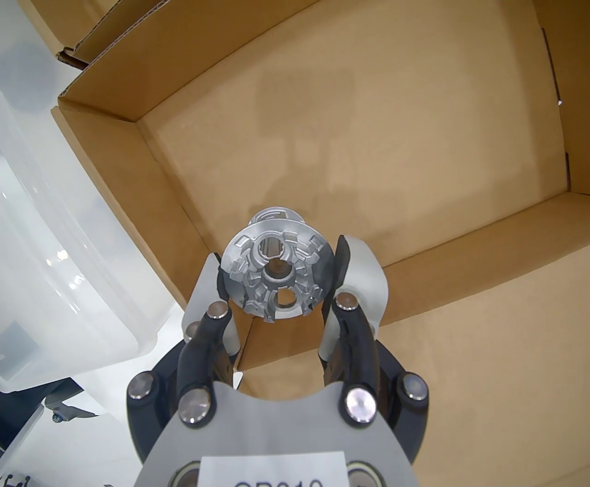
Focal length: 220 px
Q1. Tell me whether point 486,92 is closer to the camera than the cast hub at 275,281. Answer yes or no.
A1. no

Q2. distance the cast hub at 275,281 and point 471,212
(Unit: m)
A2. 0.166 meters

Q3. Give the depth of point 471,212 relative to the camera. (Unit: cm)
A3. 16.6 centimeters

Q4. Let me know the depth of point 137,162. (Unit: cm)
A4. 15.8 centimeters

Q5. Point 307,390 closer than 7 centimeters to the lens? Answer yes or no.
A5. no

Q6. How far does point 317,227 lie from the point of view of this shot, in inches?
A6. 7.3 inches

